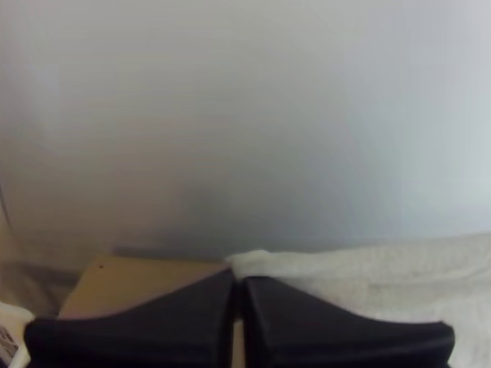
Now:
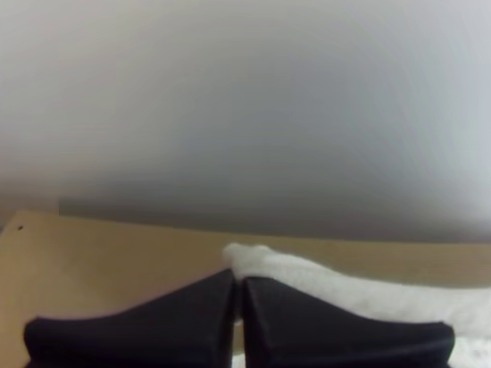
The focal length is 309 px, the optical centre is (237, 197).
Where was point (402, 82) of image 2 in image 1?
[354, 163]
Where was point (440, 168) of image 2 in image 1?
[391, 216]
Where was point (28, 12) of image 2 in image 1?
[94, 112]
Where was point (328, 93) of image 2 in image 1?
[305, 175]
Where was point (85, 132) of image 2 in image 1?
[140, 201]
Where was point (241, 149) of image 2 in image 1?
[250, 213]
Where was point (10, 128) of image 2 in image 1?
[76, 194]
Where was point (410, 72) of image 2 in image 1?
[360, 156]
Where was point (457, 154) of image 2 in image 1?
[403, 205]
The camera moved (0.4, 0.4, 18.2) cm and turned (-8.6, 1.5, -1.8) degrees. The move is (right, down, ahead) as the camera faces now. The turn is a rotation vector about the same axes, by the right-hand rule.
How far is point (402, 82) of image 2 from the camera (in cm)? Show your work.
Same point in image 1: (354, 163)
Lens distortion: too large to triangulate
Depth by eye ≈ 27.8 cm
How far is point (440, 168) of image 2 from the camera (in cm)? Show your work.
Same point in image 1: (391, 216)
Lens distortion: too large to triangulate
Depth by eye ≈ 33.1 cm
